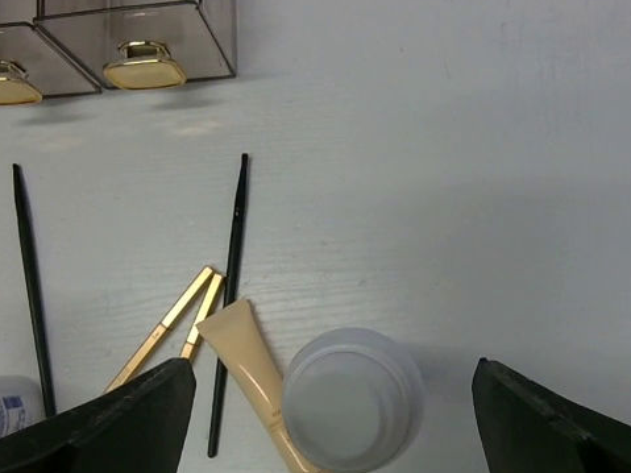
<question>The box at x=137, y=44 right of the gripper? (Y/N)</question>
<answer>N</answer>
<question>Still short of the box at x=137, y=44 after the jaws advance 300 mm straight ahead? (Y/N)</question>
<answer>N</answer>
<question>If I wanted my jaws lined up with the frosted round jar at x=352, y=399, how far would I slide sideways (mm)?</question>
<answer>Right: 5 mm</answer>
